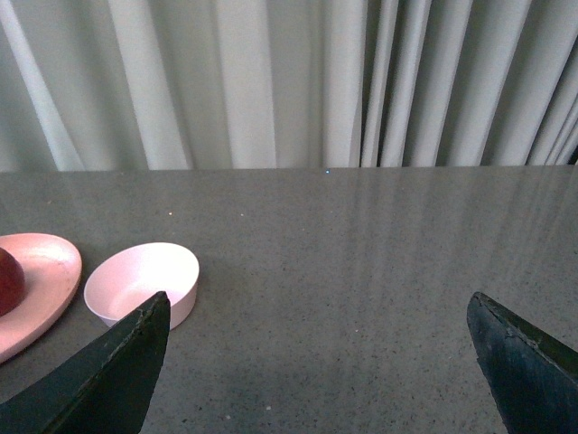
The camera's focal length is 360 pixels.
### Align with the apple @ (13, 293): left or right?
left

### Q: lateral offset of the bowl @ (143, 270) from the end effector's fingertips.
left by 18.9 cm

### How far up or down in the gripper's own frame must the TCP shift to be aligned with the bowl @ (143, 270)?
down by 20.4 cm

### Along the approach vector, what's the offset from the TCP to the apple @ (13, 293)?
roughly 22.8 cm

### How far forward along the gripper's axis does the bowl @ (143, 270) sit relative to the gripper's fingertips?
roughly 27.5 cm

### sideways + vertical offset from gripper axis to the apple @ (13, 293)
left by 31.8 cm, down by 20.0 cm

